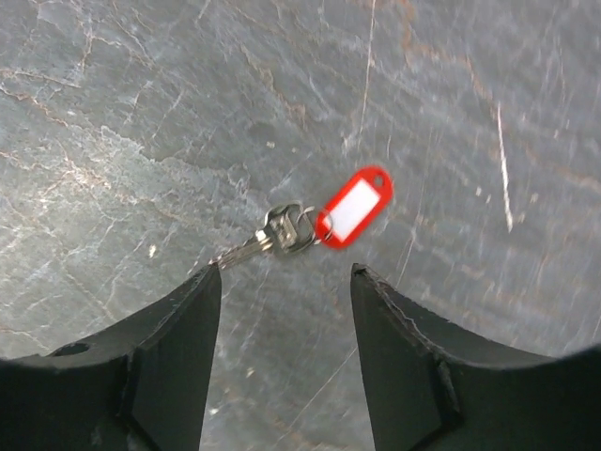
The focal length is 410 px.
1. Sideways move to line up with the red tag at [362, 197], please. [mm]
right by 38
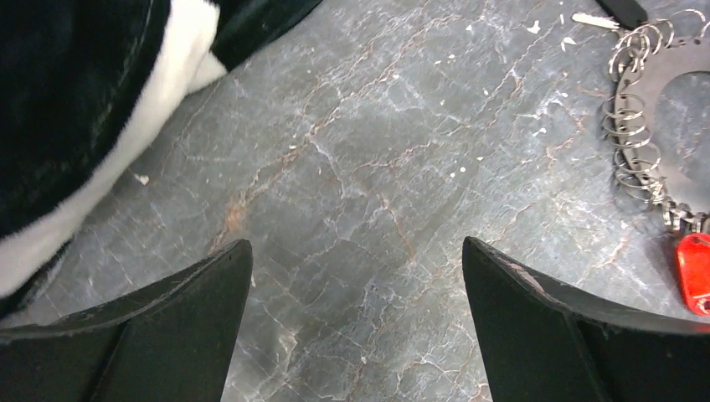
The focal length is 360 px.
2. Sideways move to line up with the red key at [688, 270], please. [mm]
right by 191
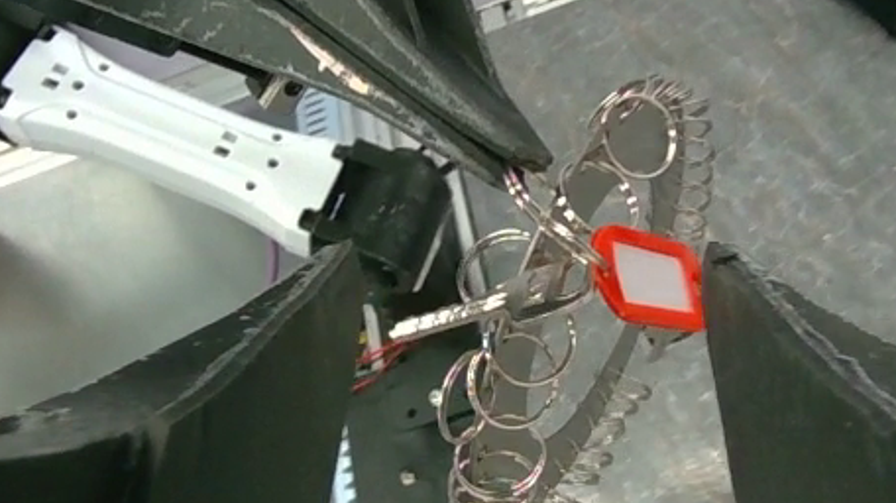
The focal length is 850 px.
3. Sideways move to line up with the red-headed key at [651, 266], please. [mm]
right by 27
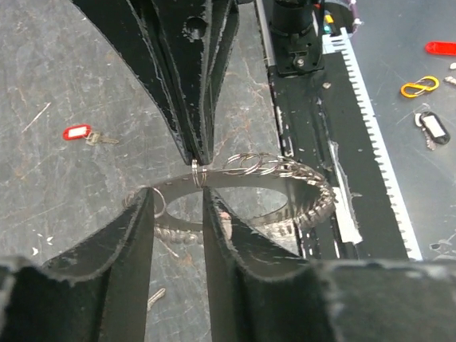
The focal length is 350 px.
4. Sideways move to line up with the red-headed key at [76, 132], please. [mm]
left by 165
